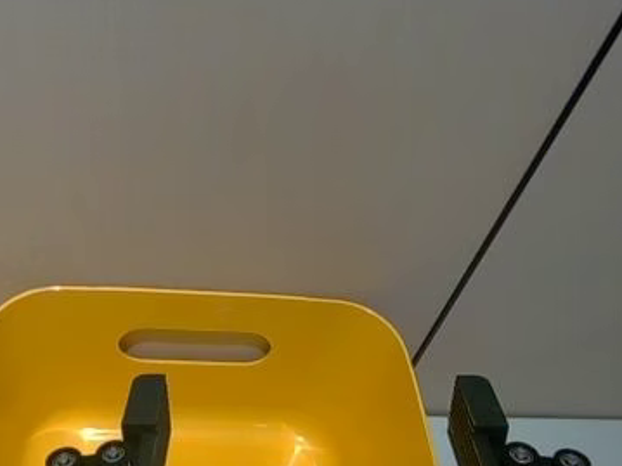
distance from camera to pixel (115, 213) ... 28.9 cm
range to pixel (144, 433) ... 15.2 cm
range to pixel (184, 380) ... 37.8 cm
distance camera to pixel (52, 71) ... 23.4 cm
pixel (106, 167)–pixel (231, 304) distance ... 10.2 cm
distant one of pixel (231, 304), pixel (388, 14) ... pixel (231, 304)
